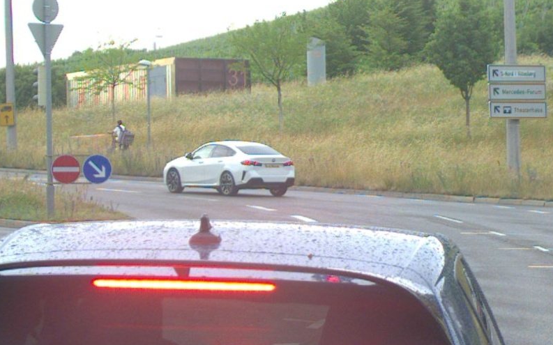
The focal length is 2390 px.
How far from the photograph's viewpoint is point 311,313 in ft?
17.0

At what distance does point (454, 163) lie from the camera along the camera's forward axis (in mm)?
72826

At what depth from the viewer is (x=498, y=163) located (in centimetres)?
7141

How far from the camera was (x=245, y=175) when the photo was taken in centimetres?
6374

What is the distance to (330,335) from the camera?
197 inches

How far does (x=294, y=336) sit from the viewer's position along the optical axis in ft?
16.7

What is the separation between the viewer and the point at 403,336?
5013 millimetres
